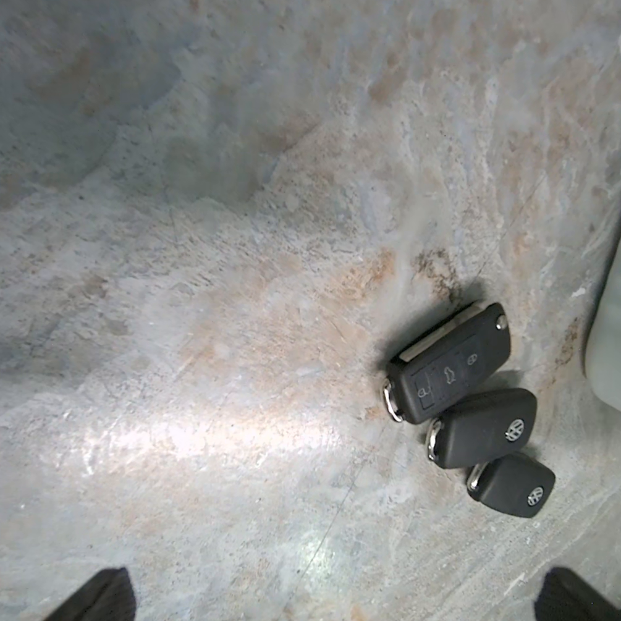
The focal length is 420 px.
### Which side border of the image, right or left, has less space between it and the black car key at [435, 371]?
right

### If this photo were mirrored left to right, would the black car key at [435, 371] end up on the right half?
no

